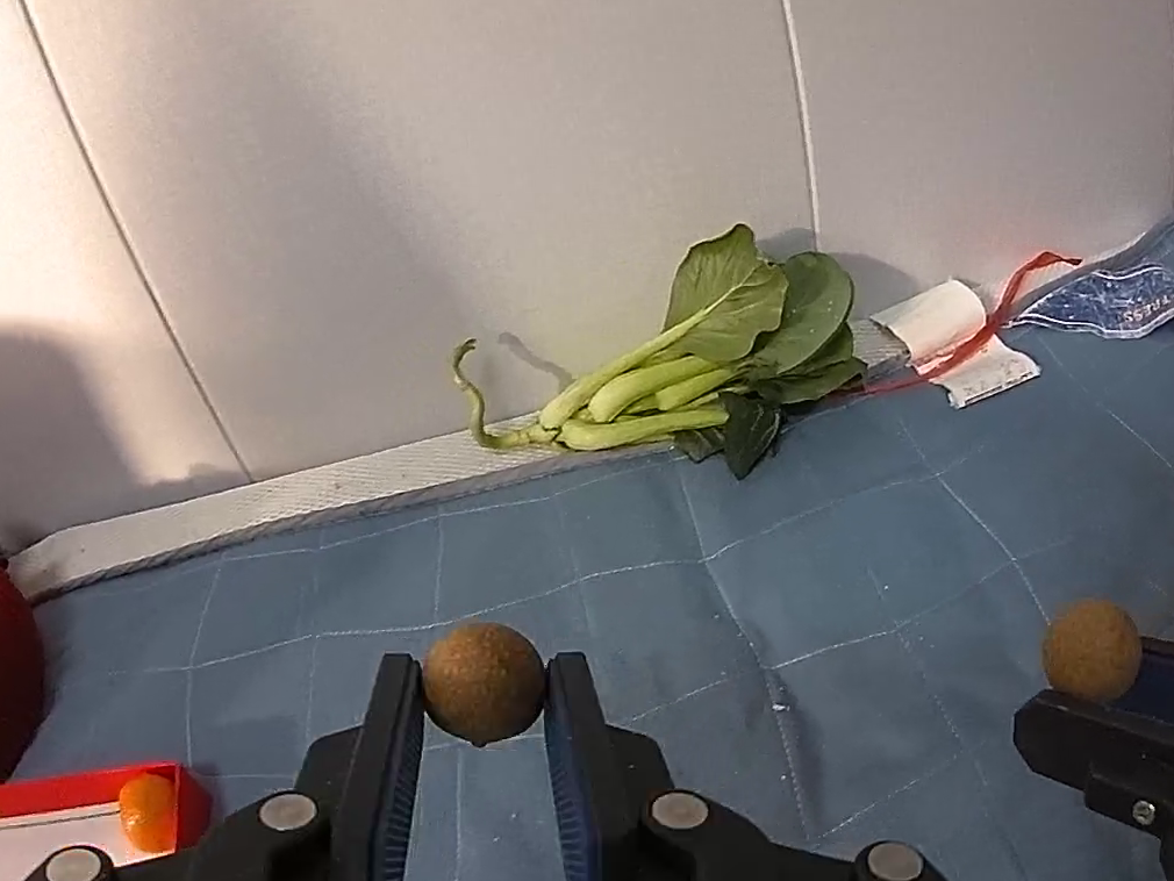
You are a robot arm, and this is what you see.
The span of the brown round fruit at pixel column 487, row 680 from edge to edge is 2.0 cm.
The range from the camera to the brown round fruit at pixel column 487, row 680 is 11.3 cm.
